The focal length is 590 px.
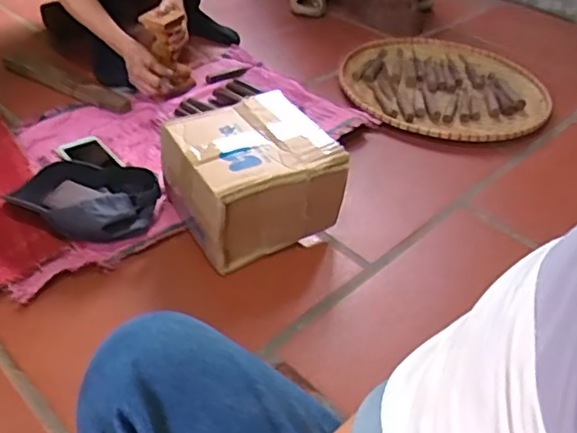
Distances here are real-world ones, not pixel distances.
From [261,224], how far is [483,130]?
0.653 meters

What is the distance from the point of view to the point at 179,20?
4.205 ft

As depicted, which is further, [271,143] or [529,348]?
[271,143]

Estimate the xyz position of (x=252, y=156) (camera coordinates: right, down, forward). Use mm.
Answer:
(-56, -92, 899)

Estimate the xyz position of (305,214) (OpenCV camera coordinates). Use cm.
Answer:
(2.6, -0.3, 91.5)

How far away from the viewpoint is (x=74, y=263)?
90.7cm

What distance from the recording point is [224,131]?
3.102 ft

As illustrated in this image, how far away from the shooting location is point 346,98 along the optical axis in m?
1.312

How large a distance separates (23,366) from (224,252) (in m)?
0.313

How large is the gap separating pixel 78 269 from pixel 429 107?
84.4 cm

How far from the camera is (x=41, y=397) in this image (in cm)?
74.0

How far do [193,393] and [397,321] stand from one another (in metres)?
0.583

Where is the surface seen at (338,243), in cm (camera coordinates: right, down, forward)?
(8.5, 4.5, 100.1)

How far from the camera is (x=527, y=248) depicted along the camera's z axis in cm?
103.2

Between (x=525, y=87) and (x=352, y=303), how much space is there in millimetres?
816

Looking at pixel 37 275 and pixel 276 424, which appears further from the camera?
pixel 37 275

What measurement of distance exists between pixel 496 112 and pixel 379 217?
0.485 metres

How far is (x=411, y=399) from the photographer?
0.236 m

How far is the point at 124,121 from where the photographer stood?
1222mm

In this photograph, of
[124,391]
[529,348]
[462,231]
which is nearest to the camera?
[529,348]

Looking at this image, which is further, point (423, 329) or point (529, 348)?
point (423, 329)

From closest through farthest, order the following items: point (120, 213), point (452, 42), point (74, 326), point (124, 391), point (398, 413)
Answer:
point (398, 413), point (124, 391), point (74, 326), point (120, 213), point (452, 42)

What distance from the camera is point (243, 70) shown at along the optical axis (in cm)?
145.2
